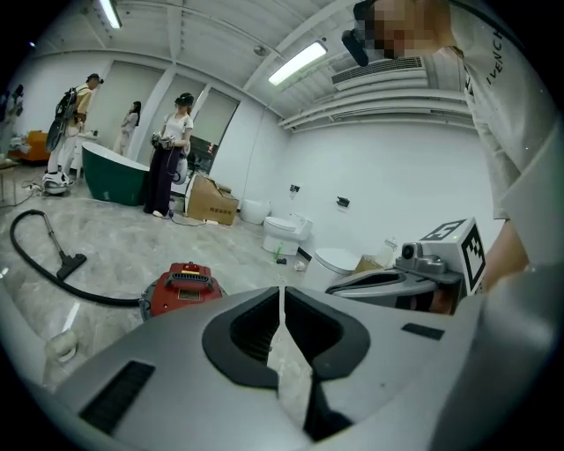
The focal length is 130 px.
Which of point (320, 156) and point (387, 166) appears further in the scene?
point (320, 156)

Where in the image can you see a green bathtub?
[115,172]

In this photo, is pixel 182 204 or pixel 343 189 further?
pixel 182 204

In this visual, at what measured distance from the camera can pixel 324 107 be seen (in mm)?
1830

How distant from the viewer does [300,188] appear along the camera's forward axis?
2620 mm

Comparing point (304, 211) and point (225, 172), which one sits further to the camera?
point (225, 172)

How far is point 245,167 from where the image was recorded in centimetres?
305.6

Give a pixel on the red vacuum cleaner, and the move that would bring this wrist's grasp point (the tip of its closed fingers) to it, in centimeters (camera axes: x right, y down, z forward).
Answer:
(182, 286), offset (-29.0, 12.9, 20.0)

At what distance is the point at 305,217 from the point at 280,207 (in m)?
1.016

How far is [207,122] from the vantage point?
7.669 feet

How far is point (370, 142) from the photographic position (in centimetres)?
164.0

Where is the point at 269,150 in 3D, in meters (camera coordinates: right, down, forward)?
(-0.311, -1.886, 3.175)

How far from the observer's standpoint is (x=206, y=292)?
0.346 metres

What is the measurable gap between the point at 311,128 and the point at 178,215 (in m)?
3.144

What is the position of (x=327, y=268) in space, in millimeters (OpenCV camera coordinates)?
(347, 341, 947)

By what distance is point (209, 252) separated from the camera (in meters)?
1.255

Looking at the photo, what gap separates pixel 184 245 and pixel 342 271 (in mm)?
1458

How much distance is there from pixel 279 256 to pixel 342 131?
2474 mm

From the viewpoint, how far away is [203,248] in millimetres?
1259
